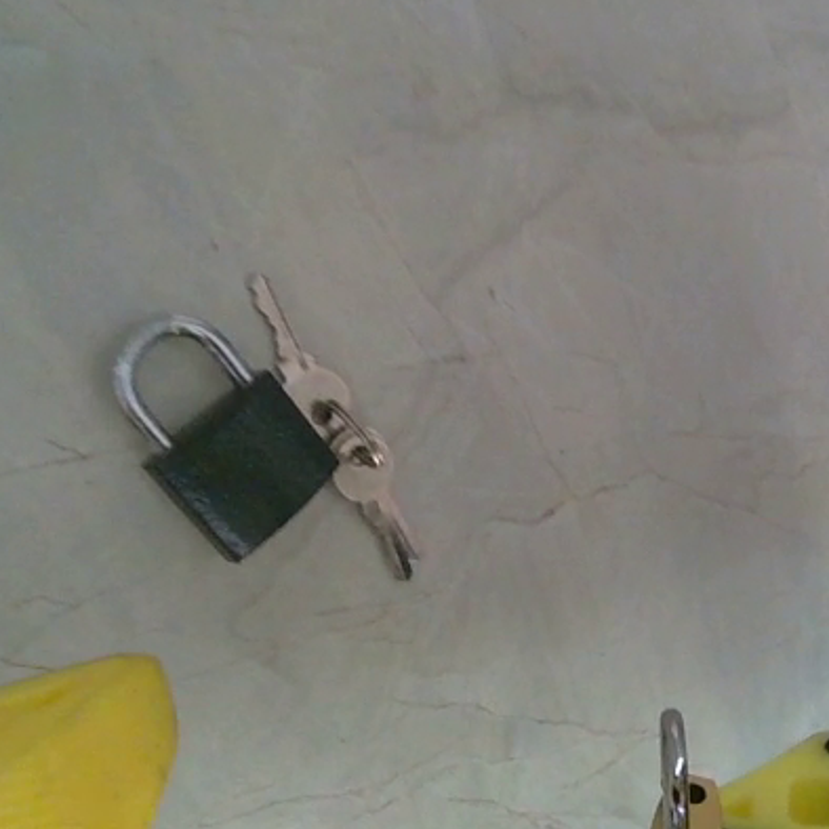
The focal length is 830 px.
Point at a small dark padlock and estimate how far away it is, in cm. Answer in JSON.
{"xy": [240, 468], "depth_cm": 17.2}
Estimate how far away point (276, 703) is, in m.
0.187
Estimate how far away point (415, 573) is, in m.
0.213
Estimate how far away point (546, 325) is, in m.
0.246
